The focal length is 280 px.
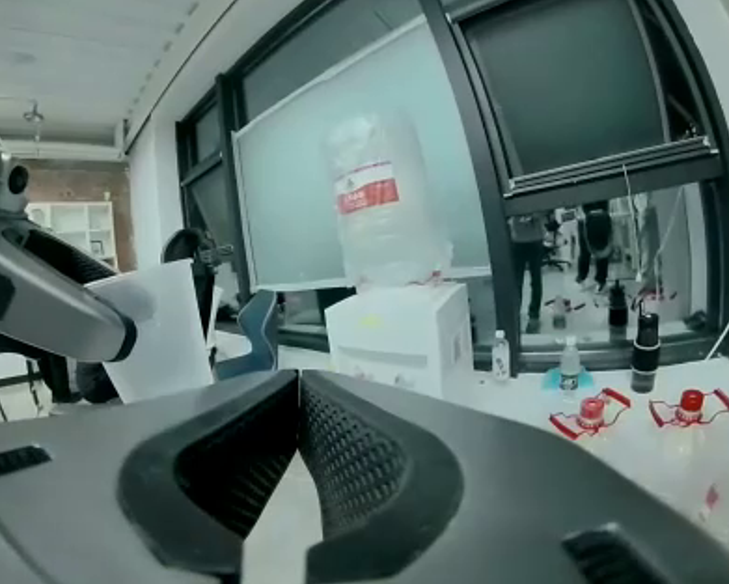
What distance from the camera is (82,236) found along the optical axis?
81.63 inches

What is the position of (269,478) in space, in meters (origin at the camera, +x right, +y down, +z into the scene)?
(-0.031, 0.069, 0.092)

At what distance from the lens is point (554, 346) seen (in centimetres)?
115.1

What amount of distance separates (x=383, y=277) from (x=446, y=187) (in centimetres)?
68.6

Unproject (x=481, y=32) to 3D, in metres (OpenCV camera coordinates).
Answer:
(0.569, -1.065, 0.887)

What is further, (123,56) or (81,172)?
(81,172)

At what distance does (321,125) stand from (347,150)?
39.62 inches

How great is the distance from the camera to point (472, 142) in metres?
0.969

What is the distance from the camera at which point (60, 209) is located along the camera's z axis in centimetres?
183.7

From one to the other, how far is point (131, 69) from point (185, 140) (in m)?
0.931

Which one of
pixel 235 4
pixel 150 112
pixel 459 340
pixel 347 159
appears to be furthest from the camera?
pixel 150 112

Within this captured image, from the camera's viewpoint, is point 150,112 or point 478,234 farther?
point 150,112

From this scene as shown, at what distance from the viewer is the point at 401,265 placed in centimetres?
68.7

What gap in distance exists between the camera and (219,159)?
1.901 m

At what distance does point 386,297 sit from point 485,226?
589mm

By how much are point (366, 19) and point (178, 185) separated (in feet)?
7.693

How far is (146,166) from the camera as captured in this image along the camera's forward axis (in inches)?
86.62

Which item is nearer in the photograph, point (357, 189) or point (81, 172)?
point (357, 189)

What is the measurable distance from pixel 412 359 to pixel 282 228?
1.404 meters

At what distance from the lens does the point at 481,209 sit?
102.7 centimetres

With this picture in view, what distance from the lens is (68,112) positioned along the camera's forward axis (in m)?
1.514

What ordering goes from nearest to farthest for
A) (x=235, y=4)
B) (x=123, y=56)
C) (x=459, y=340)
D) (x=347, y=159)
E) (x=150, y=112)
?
(x=347, y=159)
(x=459, y=340)
(x=235, y=4)
(x=123, y=56)
(x=150, y=112)

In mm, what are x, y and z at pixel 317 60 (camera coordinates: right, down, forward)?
(-237, -1420, 1361)
